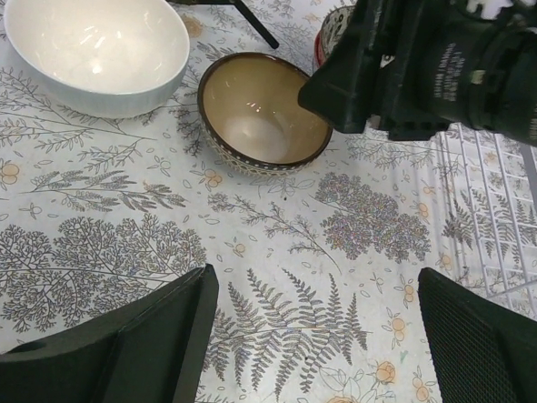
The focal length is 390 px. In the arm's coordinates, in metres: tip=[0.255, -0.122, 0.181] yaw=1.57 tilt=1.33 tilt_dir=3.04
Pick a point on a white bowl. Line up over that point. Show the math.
White bowl: pixel (105, 47)
Where the gripper would land: (229, 337)
Error right in the image ≈ -0.129 m
Error up in the image ≈ 0.218 m
Image right, in the arm's axes = (cos(yaw), sin(yaw)) = (cos(1.57), sin(1.57)) = (0.001, 1.000)
Image up, in the arm's axes = (-sin(yaw), cos(yaw)) = (-1.000, 0.001)
Move = error right × image right + error up × image up = -0.129 × (0.001, 1.000) + 0.218 × (-1.000, 0.001) = (-0.218, -0.129) m
New position = tip + move = (0.255, -0.122) + (-0.218, -0.129) = (0.037, -0.251) m
Distance to move = √((-0.218)² + (-0.129)²) = 0.253 m
Lined up to begin with (within 0.02 m)? 0.253 ≥ 0.02, so no
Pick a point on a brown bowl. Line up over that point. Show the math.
Brown bowl: pixel (269, 136)
Where the gripper would land: (229, 337)
Error right in the image ≈ 0.019 m
Error up in the image ≈ 0.190 m
Image right, in the arm's axes = (cos(yaw), sin(yaw)) = (cos(1.57), sin(1.57)) = (0.001, 1.000)
Image up, in the arm's axes = (-sin(yaw), cos(yaw)) = (-1.000, 0.001)
Move = error right × image right + error up × image up = 0.019 × (0.001, 1.000) + 0.190 × (-1.000, 0.001) = (-0.190, 0.019) m
New position = tip + move = (0.255, -0.122) + (-0.190, 0.019) = (0.065, -0.103) m
Distance to move = √((-0.190)² + 0.019²) = 0.191 m
Lined up to begin with (within 0.02 m)? 0.191 ≥ 0.02, so no
